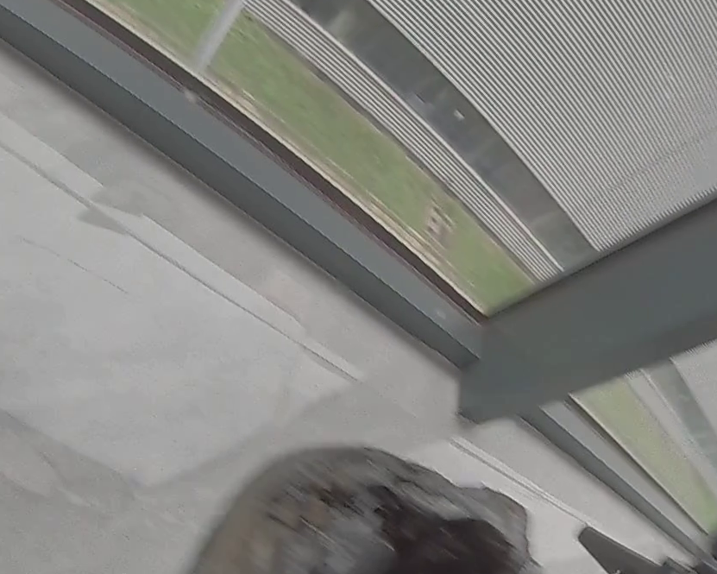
**Question:** does pixel (229, 392) exceed 90 cm in distance from the camera
**Answer:** No.

**Question:** hey which is further back, pixel (323, 119) or pixel (654, 381)
**Answer:** Pixel (654, 381).

**Question:** What's the 3D distance pixel (472, 155) to pixel (503, 208)?
**Answer:** 8.6 cm.

**Question:** Of pixel (143, 282) and pixel (472, 155), is the latter farther from the camera?
**Answer:** Yes.

**Question:** In this picture, how far from the camera is pixel (503, 208)?
**Answer:** 58.3 cm.

**Question:** Distance of pixel (533, 164) from the lens?
**Answer:** 53.2 cm.

